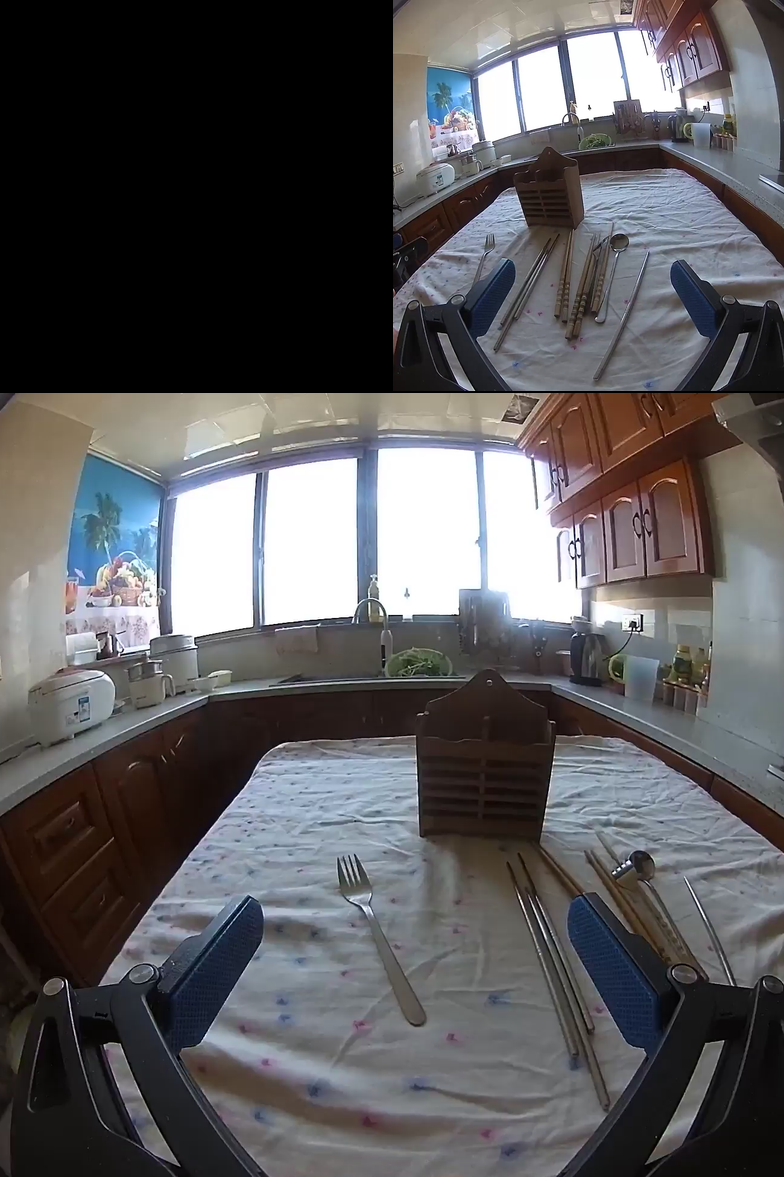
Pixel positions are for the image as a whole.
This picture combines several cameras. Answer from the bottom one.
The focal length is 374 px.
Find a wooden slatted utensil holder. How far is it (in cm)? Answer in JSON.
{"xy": [484, 768], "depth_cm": 38.8}
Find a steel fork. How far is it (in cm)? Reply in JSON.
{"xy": [379, 936], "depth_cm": 28.0}
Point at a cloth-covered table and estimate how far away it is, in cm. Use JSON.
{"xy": [334, 1069], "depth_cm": 17.0}
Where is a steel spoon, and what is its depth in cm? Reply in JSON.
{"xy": [641, 867], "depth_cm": 33.0}
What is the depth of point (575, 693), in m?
1.179
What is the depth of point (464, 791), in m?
0.403
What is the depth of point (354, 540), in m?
1.790
